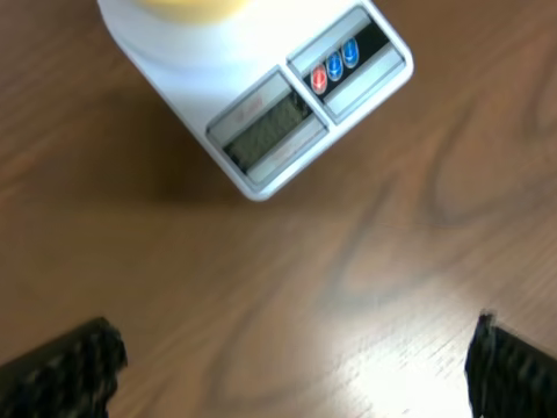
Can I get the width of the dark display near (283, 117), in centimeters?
2 cm
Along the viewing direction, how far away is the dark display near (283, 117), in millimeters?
Maybe 258 mm.
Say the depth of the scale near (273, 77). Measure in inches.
It's about 10 in away.
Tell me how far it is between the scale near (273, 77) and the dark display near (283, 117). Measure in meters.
About 0.03 m.
